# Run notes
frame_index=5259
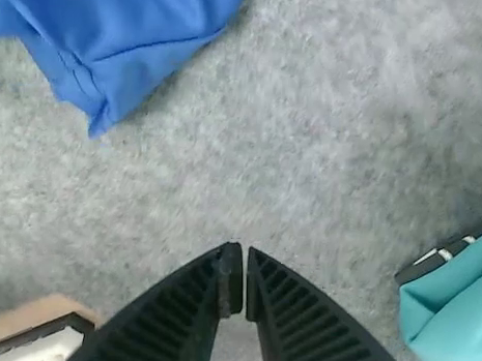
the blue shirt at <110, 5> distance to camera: 0.206 meters
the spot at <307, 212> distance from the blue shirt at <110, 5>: 0.132 meters
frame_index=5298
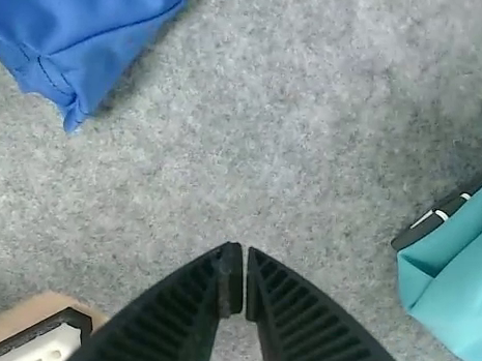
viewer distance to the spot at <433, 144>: 0.222 meters
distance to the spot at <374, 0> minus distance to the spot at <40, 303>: -0.047 meters
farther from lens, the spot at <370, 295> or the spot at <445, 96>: the spot at <370, 295>
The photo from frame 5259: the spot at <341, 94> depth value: 0.220 meters
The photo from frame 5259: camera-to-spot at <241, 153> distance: 0.228 meters
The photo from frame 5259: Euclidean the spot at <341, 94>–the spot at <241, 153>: 0.056 meters
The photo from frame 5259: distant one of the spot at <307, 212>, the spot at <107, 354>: the spot at <307, 212>
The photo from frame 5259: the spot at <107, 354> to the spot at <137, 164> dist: 0.148 meters
